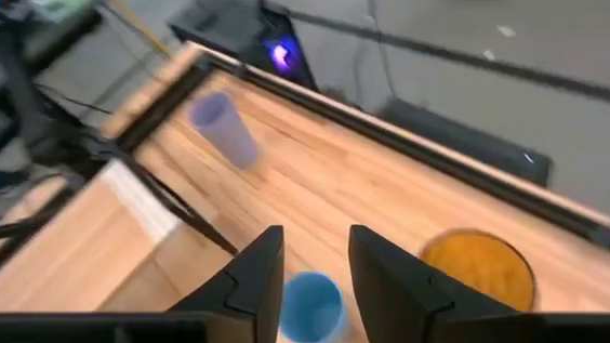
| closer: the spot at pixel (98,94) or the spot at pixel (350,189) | The spot at pixel (350,189). |
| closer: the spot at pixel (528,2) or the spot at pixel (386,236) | The spot at pixel (386,236). |
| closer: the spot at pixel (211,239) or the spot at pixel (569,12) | The spot at pixel (211,239). |
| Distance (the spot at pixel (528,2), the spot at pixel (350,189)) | 1.88 meters. |
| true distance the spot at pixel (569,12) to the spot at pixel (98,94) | 2.18 meters. |
